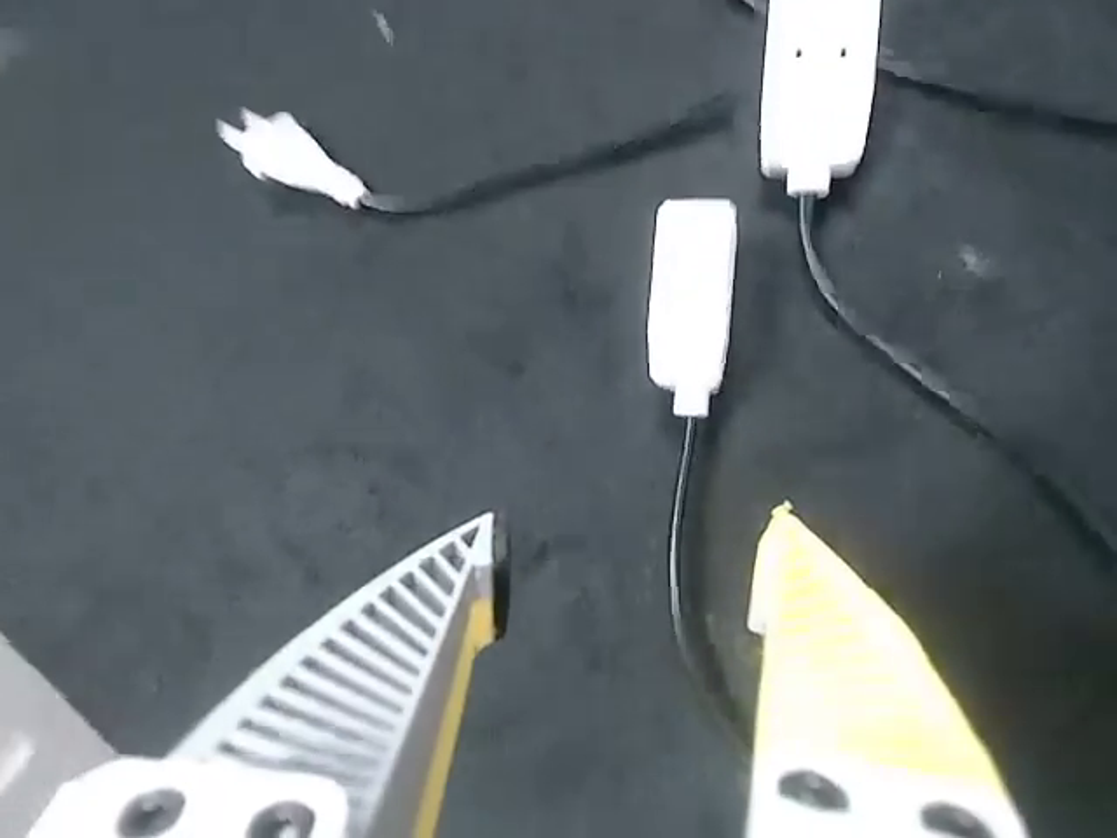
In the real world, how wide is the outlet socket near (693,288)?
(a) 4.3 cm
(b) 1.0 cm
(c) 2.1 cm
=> (c) 2.1 cm
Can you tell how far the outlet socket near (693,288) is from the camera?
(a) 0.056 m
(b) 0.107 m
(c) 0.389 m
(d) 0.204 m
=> (d) 0.204 m
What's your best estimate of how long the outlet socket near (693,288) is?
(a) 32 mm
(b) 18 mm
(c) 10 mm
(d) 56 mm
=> (d) 56 mm
